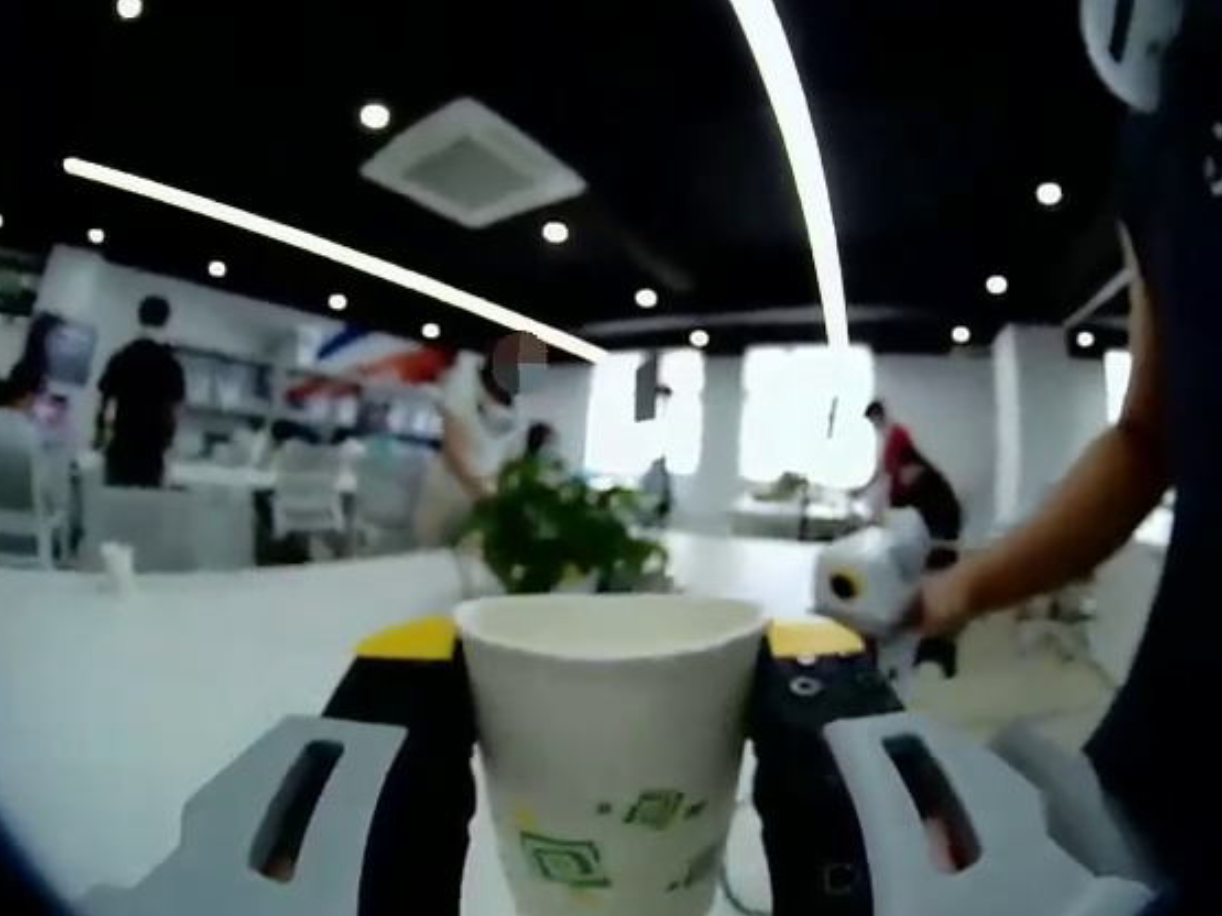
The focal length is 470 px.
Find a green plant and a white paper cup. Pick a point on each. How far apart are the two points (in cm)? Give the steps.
Green plant: at (547, 527), depth: about 75.1 cm
White paper cup: at (606, 696), depth: about 7.2 cm
Offset across the image: about 15.6 cm
Depth offset = 75.1 - 7.2 = 67.9 cm
Straight-line distance = sqrt(offset across the image^2 + depth offset^2) = sqrt(15.6^2 + 67.9^2) = 69.7 cm
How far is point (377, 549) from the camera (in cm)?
186.2
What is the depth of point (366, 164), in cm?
204.3
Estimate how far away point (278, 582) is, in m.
0.803
